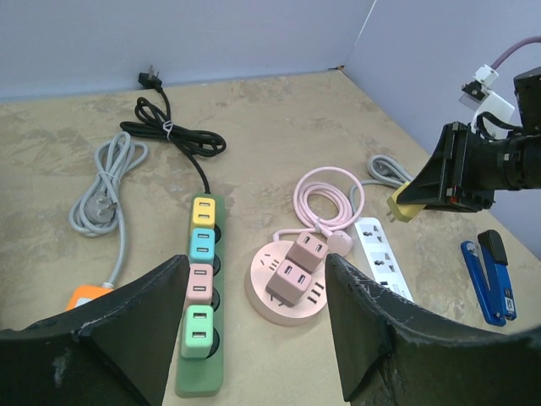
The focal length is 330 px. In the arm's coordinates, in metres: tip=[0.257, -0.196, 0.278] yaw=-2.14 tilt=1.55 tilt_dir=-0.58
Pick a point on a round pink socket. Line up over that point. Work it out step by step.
Round pink socket: pixel (279, 313)
Spot straight below the gripper: (199, 383)
Offset right in the image: about 0.081 m
Offset up in the image: about 0.079 m
Image right, in the arm's axes = (cos(yaw), sin(yaw)) = (cos(-2.14), sin(-2.14)) = (-0.539, -0.842)
Image up, in the arm's axes = (-sin(yaw), cos(yaw)) = (0.842, -0.539)
Move = offset right * image right + offset up * image up = 0.081 * (-0.539, -0.842) + 0.079 * (0.842, -0.539) = (0.023, -0.111) m
New position = tip + move = (0.257, -0.196) + (0.023, -0.111) = (0.280, -0.307) m
Length of the move = sqrt(0.023^2 + (-0.111)^2) = 0.113 m
Already lined up (within 0.02 m)? 0.113 >= 0.02, so no
